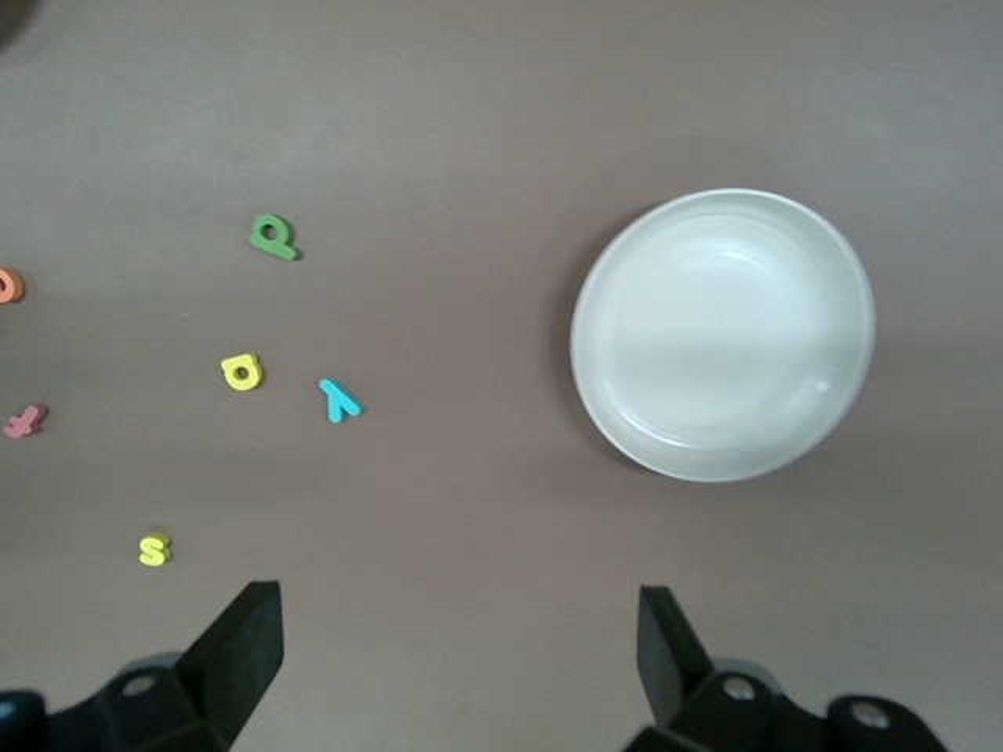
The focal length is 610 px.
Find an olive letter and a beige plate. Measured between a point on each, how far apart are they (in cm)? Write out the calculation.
Olive letter: pixel (275, 238), depth ≈ 41.4 cm
Beige plate: pixel (724, 334), depth ≈ 42.2 cm
Gap in the image plane ≈ 31.7 cm
Depth gap = 42.2 − 41.4 = 0.8 cm
Straight-line distance = √(gap in the image plane² + depth gap²) = √(31.7² + 0.8²) = 31.7 cm
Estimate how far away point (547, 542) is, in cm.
46.9
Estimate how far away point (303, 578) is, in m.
0.485
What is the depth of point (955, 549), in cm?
45.7
